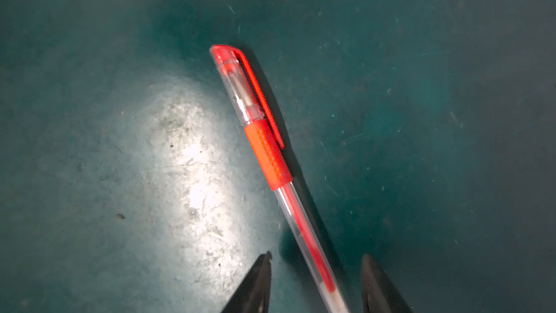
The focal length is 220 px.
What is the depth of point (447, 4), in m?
0.103
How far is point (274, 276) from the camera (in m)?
0.110
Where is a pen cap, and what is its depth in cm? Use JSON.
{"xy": [246, 105], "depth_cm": 10.1}
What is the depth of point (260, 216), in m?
0.110
